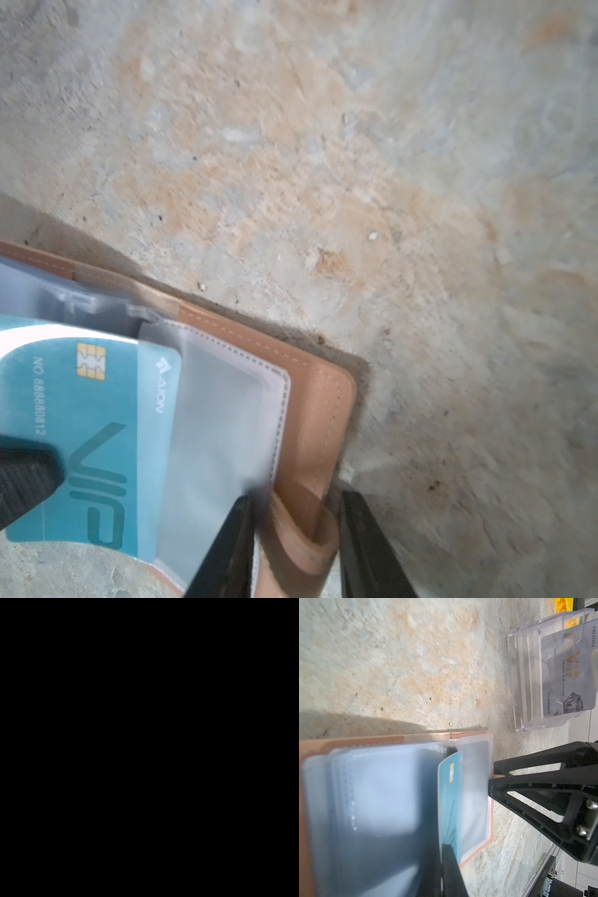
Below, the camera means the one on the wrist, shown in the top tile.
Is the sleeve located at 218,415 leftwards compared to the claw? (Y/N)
Y.
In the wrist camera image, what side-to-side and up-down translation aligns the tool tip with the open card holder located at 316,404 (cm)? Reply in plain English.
In the wrist camera view, aligning the jaws with the open card holder located at 316,404 takes a move of 0.4 centimetres right and 2.7 centimetres up.
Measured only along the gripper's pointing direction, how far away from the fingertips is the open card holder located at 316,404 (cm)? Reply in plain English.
The along-axis distance from the fingertips to the open card holder located at 316,404 works out to 1.0 centimetres.
